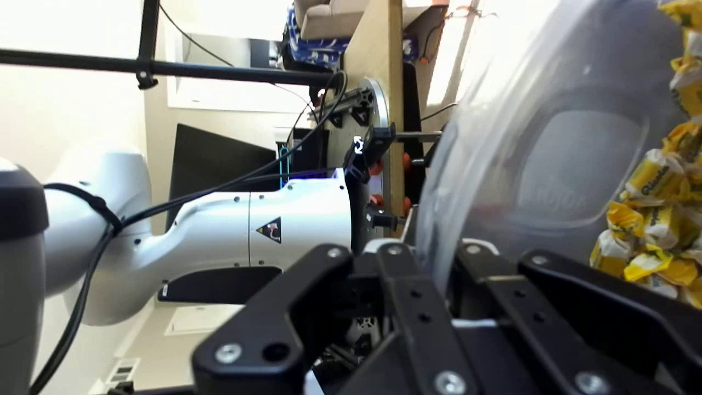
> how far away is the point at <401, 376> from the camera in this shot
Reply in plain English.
About 8.0 cm from the camera.
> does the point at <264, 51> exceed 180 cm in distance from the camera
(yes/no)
yes
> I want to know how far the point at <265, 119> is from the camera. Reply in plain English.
Roughly 475.6 cm.
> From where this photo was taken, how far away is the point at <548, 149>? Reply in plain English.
17.3 cm or so.
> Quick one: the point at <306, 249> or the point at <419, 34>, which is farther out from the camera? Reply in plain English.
It would be the point at <419, 34>.
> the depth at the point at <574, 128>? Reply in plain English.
The depth is 16.8 cm.
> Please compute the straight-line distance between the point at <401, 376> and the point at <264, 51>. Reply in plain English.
Around 473.8 cm.
